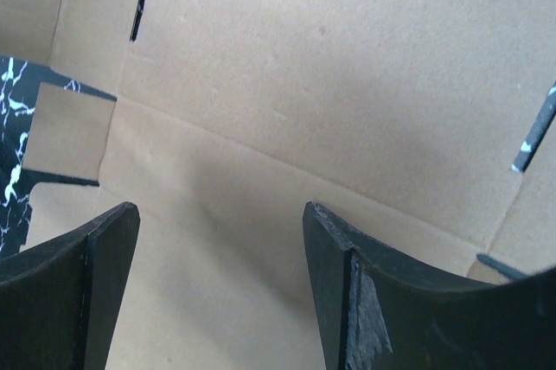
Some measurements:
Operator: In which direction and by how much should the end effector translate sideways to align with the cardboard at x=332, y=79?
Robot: 46 millimeters to the right
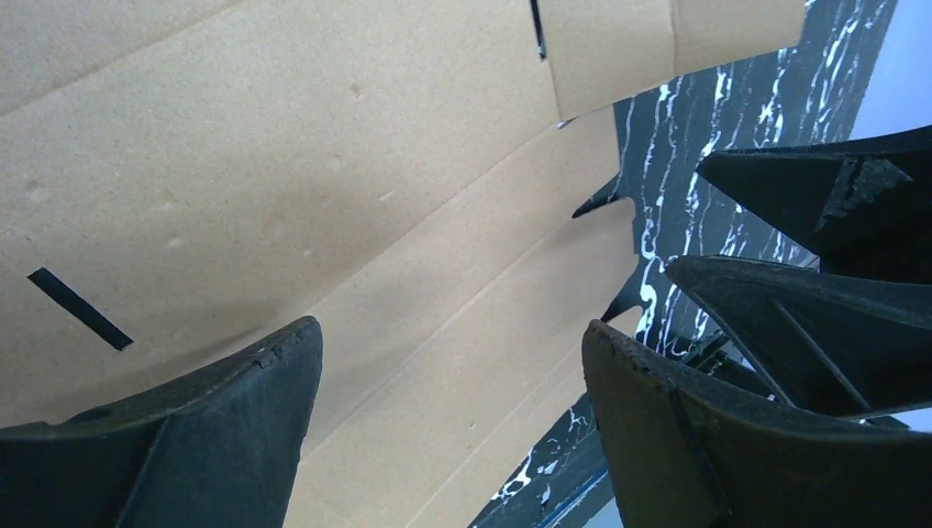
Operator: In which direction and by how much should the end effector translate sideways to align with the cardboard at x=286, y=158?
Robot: 48 millimeters to the left
